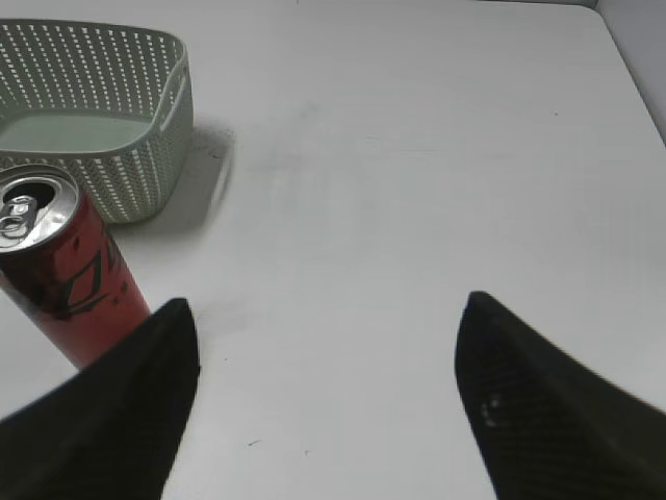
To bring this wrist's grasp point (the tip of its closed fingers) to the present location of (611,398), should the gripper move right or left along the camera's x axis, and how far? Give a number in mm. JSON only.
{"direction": "right", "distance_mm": 43}

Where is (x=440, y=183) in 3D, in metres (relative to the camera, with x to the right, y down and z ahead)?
(0.089, -0.040, 0.431)

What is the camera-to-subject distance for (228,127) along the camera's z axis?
471mm

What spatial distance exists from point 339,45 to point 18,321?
1.305ft

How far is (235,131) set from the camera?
0.467 metres

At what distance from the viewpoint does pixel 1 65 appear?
0.435 metres

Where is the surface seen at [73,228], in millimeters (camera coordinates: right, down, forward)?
(-117, -1, 230)

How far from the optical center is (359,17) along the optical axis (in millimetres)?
588

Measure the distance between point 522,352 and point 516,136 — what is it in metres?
0.413

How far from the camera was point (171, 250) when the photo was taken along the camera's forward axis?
385 mm

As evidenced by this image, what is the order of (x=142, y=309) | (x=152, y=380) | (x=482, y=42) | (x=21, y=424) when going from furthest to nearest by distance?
1. (x=482, y=42)
2. (x=142, y=309)
3. (x=152, y=380)
4. (x=21, y=424)

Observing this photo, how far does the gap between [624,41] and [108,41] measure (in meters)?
0.516

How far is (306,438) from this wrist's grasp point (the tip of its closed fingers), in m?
0.207

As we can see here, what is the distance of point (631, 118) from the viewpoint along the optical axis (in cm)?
48.5

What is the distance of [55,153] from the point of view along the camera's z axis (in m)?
0.317

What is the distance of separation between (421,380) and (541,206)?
0.606 feet

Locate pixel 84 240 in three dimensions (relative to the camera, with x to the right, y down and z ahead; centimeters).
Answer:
(-11.6, 0.4, 23.8)

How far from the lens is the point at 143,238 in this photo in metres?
0.392

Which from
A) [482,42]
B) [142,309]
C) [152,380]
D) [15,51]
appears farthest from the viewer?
[482,42]

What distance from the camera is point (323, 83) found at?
512 mm

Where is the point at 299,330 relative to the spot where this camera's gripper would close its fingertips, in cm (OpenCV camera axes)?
(-2.3, 4.2, 22.5)

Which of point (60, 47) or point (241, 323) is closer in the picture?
point (241, 323)

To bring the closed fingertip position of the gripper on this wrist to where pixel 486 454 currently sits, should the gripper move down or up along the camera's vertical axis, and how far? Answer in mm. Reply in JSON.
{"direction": "down", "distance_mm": 21}

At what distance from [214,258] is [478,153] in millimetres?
245

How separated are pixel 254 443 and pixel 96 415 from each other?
0.249 metres

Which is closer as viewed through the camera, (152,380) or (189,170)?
(152,380)

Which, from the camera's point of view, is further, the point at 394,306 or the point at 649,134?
the point at 649,134
